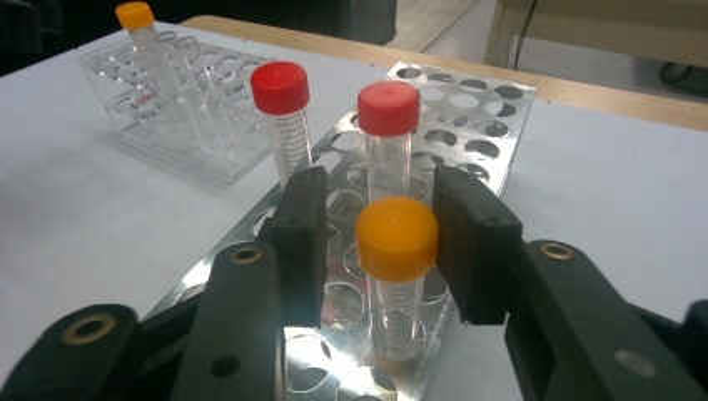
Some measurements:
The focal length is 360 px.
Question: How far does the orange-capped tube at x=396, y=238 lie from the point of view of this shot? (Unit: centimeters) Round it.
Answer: 8

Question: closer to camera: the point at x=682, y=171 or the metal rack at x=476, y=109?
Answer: metal rack at x=476, y=109

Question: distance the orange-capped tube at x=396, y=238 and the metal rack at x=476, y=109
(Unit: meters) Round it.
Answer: 0.18

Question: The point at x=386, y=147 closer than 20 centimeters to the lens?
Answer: Yes

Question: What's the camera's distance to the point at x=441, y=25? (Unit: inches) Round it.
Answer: 96

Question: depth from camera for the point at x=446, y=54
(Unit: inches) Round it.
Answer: 84

